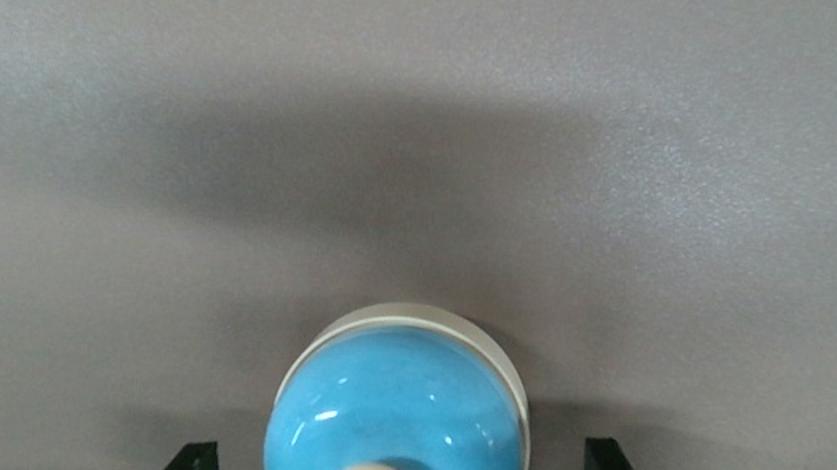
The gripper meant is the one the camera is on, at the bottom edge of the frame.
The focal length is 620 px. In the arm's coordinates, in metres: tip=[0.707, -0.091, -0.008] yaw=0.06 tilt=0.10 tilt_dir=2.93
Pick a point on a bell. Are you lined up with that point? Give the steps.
Bell: pixel (397, 451)
Going straight down, the gripper lands at: (401, 451)
Error right in the picture: about 0.006 m
Error up in the picture: about 0.020 m
Picture right, in the arm's axes = (cos(yaw), sin(yaw)) = (cos(0.06), sin(0.06)) = (0.998, 0.060)
Picture up, in the arm's axes = (-sin(yaw), cos(yaw)) = (-0.060, 0.998)
Move = error right * picture right + error up * picture up = 0.006 * (0.998, 0.060) + 0.020 * (-0.060, 0.998) = (0.005, 0.020) m
Target = tip + move = (0.707, -0.091) + (0.005, 0.020) = (0.712, -0.071) m
Distance to move = sqrt(0.005^2 + 0.020^2) = 0.021 m
Lined up (within 0.02 m)? 0.021 >= 0.02, so no
